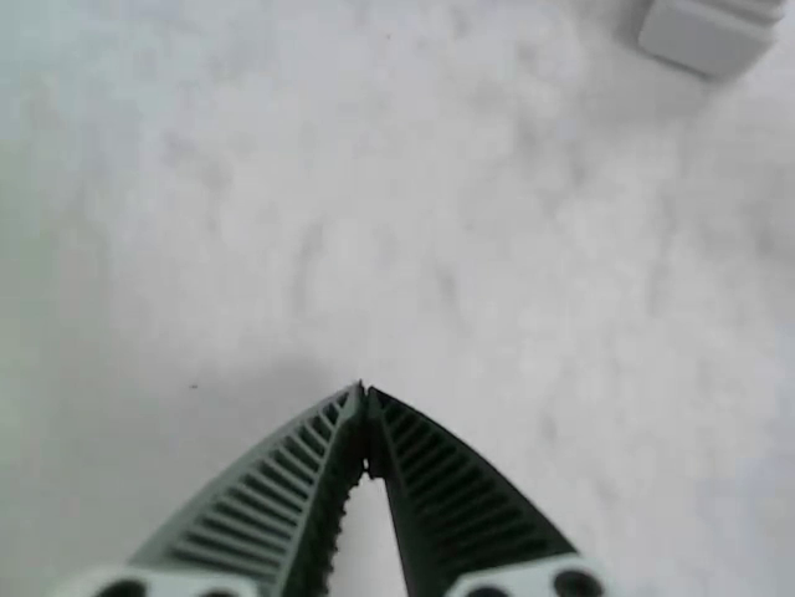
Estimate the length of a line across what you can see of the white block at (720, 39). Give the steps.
True size: about 2.9 cm
Edge pixels: (637, 39), (772, 39)
Apparent size = 772 - 637 = 135 px
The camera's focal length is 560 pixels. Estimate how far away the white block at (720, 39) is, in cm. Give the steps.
Depth = focal length * true size / apparent size = 560 * 2.9 / 135 = 12.0 cm
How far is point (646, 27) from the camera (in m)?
0.13
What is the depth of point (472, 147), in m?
0.13
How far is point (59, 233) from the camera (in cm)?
13.0
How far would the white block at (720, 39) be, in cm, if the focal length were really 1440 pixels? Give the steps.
Depth = focal length * true size / apparent size = 1440 * 2.9 / 135 = 30.9 cm
